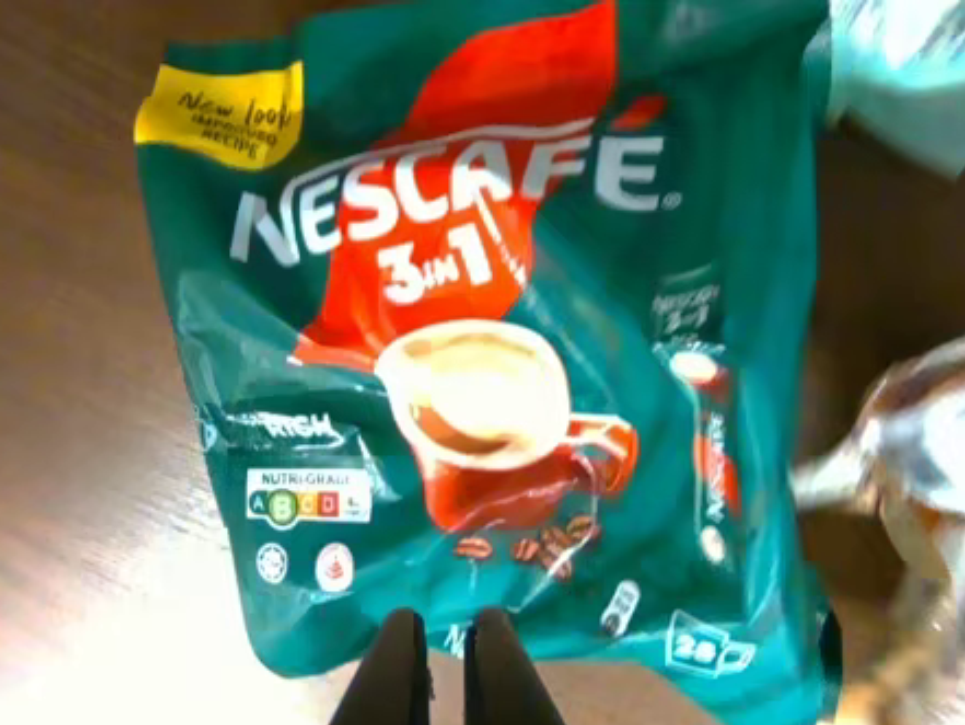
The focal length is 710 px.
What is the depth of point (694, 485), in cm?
18.6
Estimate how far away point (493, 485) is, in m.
0.205
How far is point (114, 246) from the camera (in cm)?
30.6
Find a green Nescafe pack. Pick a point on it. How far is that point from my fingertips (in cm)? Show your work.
Where the fingertips would meet: at (462, 648), depth ≈ 9.5 cm
Green Nescafe pack: at (482, 189), depth ≈ 19.0 cm
Forward = object depth - fingertip depth = 19.0 - 9.5 = 9.5 cm
Right of the fingertips ≈ 0.4 cm
Down from the fingertips ≈ -8.9 cm
Straight-line distance = sqrt(forward^2 + right^2 + down^2) = sqrt(9.5^2 + 0.4^2 + (-8.9)^2) = 13.0 cm
